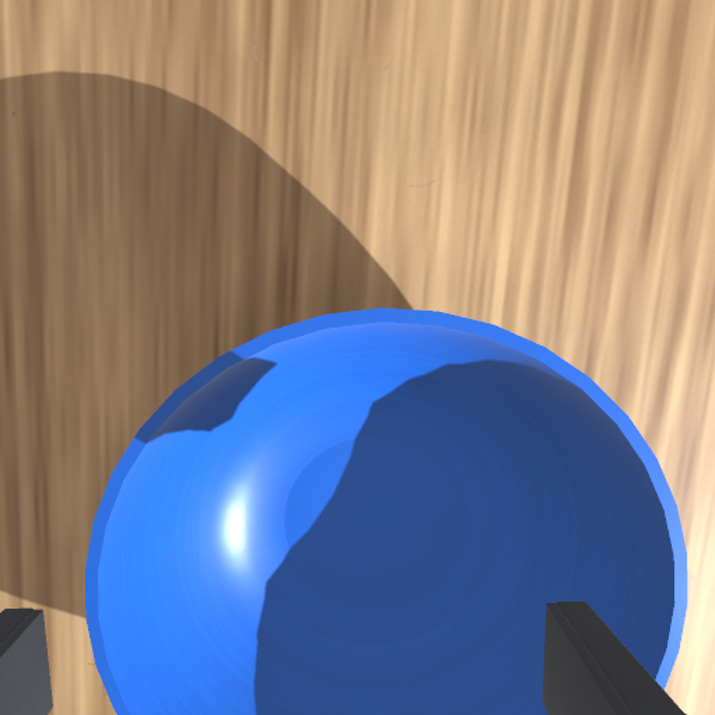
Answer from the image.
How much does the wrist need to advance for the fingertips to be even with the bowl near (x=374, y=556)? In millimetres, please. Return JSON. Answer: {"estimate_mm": 71}
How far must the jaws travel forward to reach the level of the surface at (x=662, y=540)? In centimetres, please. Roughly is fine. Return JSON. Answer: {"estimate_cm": 2}
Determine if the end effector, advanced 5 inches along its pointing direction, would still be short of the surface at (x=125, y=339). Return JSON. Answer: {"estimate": false}
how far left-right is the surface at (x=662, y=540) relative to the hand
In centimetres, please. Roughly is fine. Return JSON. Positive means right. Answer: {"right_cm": 8}
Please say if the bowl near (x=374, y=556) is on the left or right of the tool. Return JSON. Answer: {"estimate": "right"}
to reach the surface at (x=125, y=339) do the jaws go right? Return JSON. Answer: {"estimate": false}
